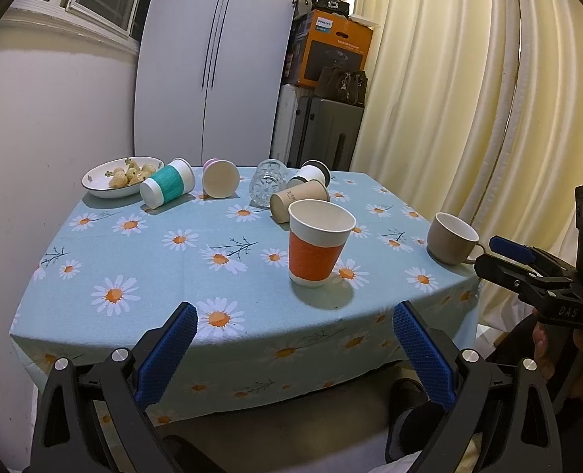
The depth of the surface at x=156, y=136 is 54.8 inches.
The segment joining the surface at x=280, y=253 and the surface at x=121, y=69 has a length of 57.3 inches.
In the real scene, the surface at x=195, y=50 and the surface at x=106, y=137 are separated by 31.4 inches, point to point.
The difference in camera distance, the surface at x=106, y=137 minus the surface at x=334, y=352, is 24.1 inches.
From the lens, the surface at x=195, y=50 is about 45.5 inches away.
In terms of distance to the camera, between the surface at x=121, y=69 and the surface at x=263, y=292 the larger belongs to the surface at x=121, y=69.
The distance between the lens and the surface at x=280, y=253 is 13.9 inches.
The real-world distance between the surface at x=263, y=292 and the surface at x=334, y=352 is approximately 5.3 inches.
